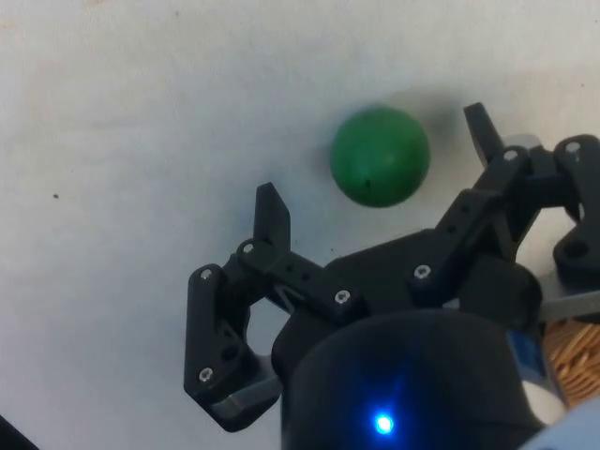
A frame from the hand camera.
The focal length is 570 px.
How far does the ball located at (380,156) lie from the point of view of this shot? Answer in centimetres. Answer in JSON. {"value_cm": 23.0}
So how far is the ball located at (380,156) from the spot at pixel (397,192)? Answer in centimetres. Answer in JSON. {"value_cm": 1.9}
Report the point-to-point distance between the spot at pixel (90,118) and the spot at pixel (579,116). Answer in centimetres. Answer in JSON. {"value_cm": 22.4}
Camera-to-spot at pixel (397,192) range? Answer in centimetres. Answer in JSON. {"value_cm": 23.8}
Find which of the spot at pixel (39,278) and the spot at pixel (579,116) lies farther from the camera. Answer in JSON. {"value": "spot at pixel (39,278)"}
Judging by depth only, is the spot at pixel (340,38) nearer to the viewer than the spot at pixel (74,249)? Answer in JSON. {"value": true}
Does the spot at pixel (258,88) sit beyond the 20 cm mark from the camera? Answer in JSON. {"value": true}
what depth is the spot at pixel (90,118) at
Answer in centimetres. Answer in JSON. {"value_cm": 27.4}
